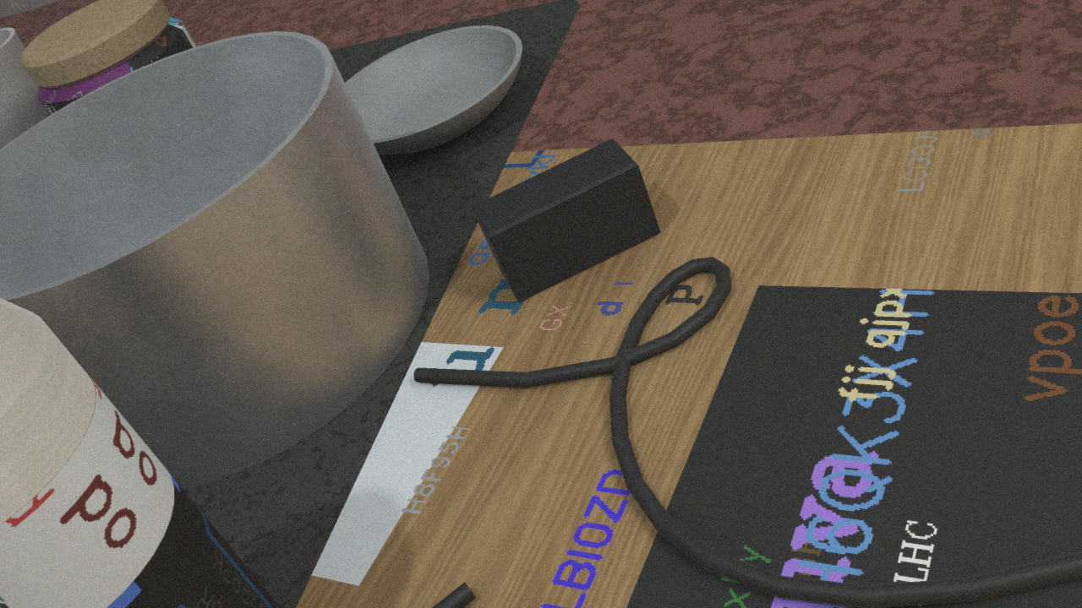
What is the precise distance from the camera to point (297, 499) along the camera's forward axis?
0.35 m

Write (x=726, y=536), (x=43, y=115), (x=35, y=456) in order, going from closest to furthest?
1. (x=35, y=456)
2. (x=726, y=536)
3. (x=43, y=115)

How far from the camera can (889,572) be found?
0.26 metres

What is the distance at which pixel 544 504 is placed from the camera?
317mm

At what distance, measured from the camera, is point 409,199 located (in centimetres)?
48.7

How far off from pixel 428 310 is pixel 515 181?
85 mm

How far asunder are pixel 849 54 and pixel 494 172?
5.390 feet

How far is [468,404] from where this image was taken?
1.193ft

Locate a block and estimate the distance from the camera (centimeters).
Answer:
[567,219], 38.5 centimeters

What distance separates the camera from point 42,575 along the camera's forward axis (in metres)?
0.22

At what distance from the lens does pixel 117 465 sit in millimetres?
234

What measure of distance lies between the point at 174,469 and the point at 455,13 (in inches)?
100.52

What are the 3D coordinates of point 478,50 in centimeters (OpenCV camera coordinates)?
(-3.3, -13.4, 55.5)

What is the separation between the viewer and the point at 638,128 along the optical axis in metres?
2.01

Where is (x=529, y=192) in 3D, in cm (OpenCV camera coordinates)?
(-0.4, -4.2, 39.1)

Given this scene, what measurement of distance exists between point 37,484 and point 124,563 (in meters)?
0.03

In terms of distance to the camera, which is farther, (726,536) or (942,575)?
(726,536)
